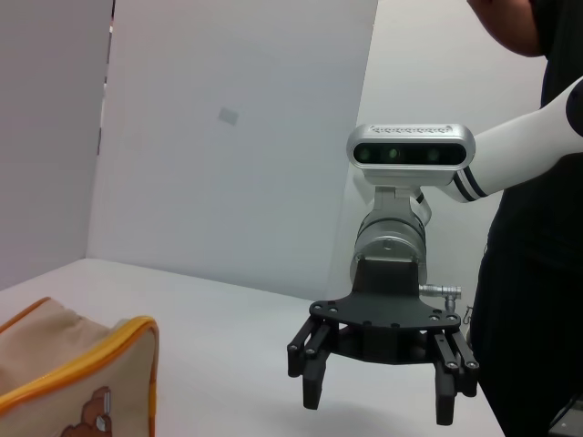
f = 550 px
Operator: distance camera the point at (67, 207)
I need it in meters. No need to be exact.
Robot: 0.85 m
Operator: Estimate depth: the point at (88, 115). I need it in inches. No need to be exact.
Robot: 34 in
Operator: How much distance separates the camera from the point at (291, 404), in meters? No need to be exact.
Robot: 0.54 m
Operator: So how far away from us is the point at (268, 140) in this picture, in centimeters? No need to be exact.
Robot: 88 cm
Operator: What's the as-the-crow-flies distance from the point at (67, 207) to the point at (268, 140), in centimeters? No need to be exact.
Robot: 32 cm
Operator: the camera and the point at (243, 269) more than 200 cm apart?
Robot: No
